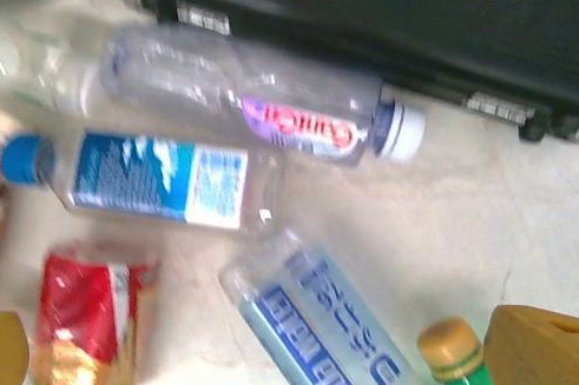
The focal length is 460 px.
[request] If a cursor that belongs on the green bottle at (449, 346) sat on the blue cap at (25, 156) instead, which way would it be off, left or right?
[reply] Left.
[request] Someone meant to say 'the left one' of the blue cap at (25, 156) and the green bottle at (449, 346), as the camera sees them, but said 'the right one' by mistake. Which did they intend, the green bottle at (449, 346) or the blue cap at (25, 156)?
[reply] The blue cap.
